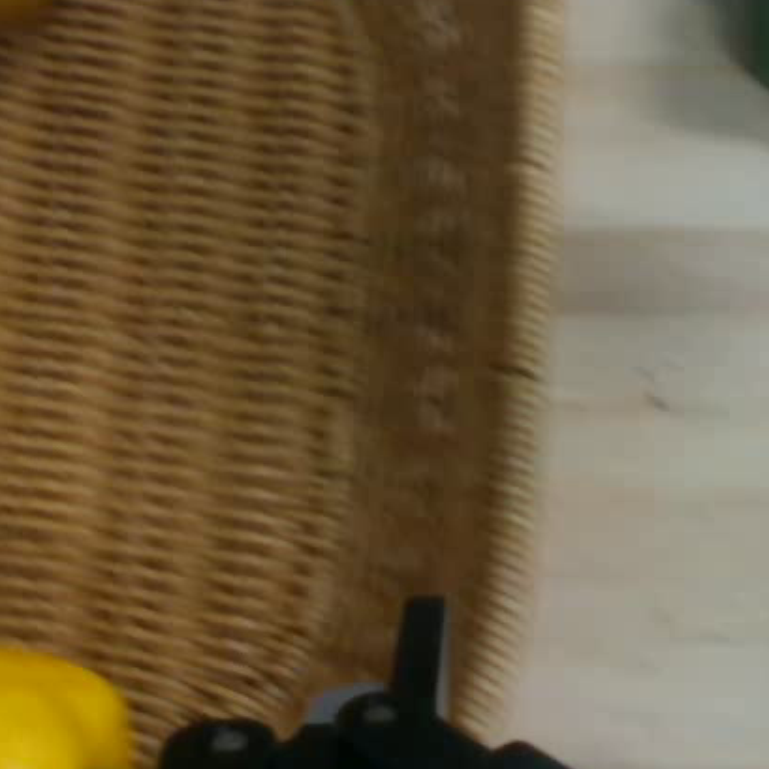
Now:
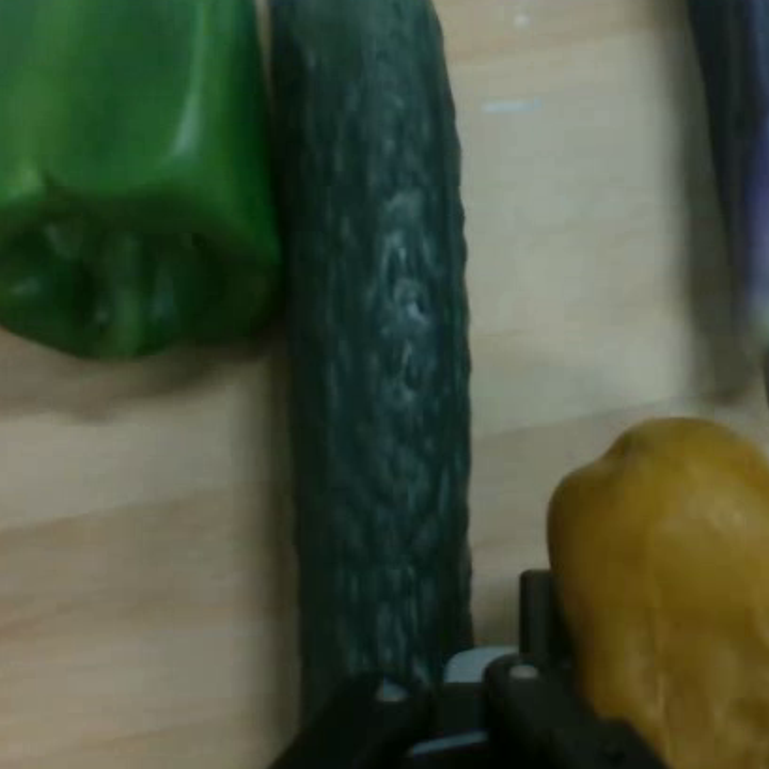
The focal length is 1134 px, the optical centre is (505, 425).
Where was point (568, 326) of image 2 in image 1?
out of view
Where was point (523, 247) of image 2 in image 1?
out of view
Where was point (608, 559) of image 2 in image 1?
out of view
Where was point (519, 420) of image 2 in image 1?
out of view
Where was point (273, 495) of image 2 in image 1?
out of view
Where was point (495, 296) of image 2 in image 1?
out of view
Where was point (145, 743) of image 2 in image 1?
out of view
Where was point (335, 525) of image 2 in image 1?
out of view
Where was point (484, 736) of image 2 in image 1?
out of view
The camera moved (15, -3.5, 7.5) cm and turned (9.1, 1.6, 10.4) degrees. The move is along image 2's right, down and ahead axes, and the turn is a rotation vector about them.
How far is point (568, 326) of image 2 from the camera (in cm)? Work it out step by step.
Match in image 1: out of view, so can't triangulate
Depth by eye ≈ 26.0 cm
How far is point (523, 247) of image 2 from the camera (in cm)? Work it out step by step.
Match in image 1: out of view, so can't triangulate
Depth by eye ≈ 26.5 cm
